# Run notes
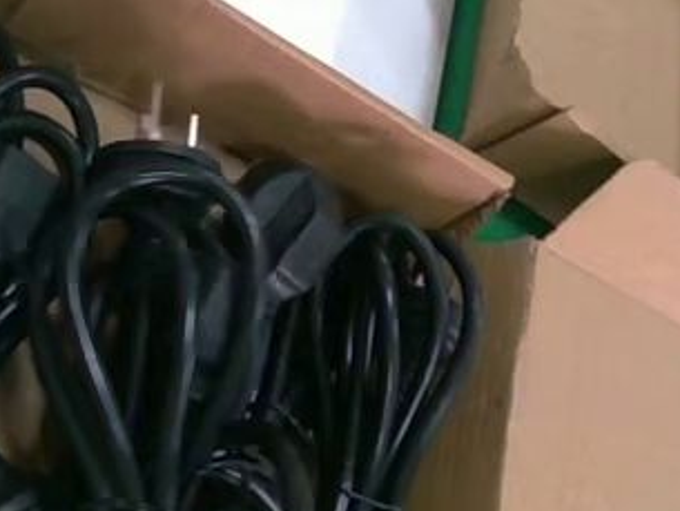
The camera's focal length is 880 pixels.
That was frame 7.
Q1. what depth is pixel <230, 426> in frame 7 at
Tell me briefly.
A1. Estimated at 22.5 centimeters.

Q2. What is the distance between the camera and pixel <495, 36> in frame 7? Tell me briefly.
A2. Estimated at 36.2 centimeters.

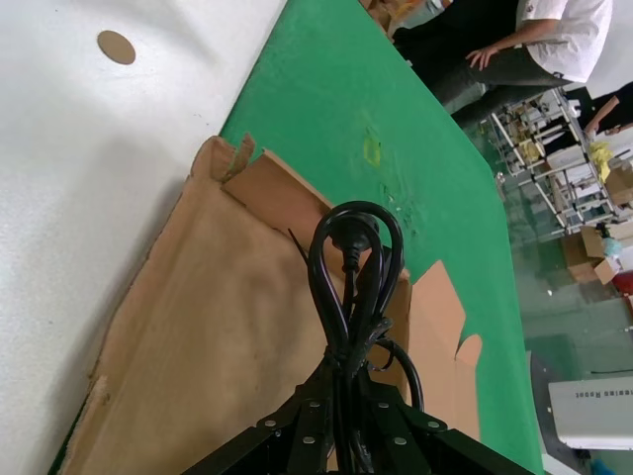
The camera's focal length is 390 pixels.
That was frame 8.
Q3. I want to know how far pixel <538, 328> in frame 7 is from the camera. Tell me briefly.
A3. It's about 31.3 centimeters away.

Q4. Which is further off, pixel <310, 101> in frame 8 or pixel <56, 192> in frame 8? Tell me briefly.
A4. Pixel <310, 101> in frame 8 is more distant.

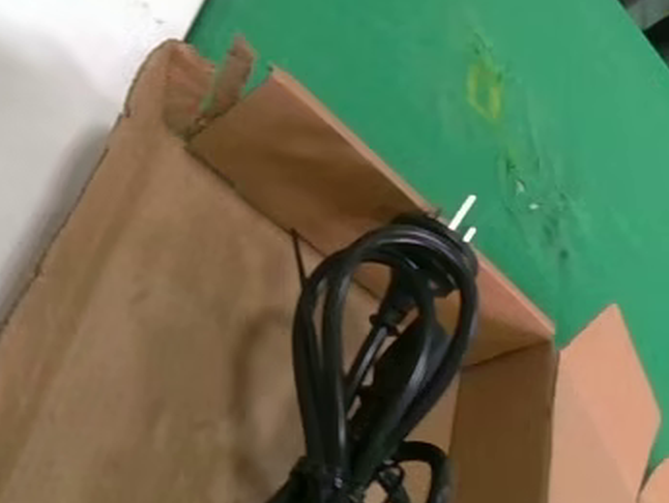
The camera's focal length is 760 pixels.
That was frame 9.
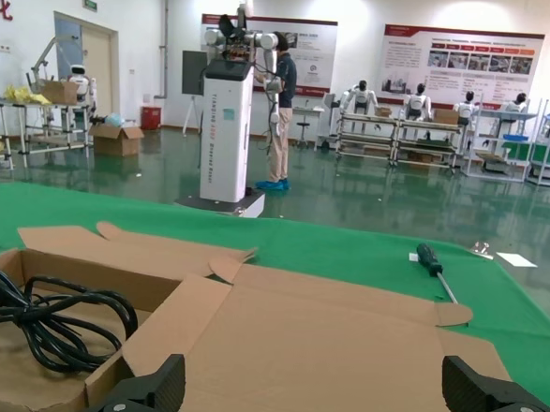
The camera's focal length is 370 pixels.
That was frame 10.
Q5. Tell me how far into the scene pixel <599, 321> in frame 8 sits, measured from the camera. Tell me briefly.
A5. About 443.1 centimeters.

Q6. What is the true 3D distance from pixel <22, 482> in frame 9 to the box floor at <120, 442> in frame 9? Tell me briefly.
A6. I get 3.2 centimeters.

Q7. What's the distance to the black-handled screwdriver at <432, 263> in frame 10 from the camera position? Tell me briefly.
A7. The black-handled screwdriver at <432, 263> in frame 10 sits about 62.5 centimeters away.

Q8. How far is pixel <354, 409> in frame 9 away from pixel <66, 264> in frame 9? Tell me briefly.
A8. Just about 9.6 centimeters.

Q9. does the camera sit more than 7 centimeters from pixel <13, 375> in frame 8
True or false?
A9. True.

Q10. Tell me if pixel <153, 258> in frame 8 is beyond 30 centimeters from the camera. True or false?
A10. False.

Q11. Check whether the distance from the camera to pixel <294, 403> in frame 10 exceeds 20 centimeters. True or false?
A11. True.

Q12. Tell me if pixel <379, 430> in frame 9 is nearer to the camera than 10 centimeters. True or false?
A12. False.

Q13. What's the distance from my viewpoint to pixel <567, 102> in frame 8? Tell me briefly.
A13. Around 355.1 centimeters.

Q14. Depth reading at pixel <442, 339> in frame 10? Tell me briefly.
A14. Approximately 37.0 centimeters.

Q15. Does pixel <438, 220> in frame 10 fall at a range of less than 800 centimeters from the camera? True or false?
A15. True.

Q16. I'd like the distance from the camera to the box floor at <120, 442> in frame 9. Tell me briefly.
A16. It's about 23.2 centimeters away.

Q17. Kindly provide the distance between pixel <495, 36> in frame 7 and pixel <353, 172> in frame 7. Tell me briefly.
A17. That's roughly 9.7 centimeters.

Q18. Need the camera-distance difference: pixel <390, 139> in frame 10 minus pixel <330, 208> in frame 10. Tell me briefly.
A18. Roughly 208.6 centimeters farther from the camera.

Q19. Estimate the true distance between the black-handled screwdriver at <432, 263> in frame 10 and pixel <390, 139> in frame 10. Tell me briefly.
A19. Just about 528.7 centimeters.

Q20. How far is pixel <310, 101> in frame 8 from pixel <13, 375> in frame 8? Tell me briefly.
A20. My estimate is 35.6 centimeters.

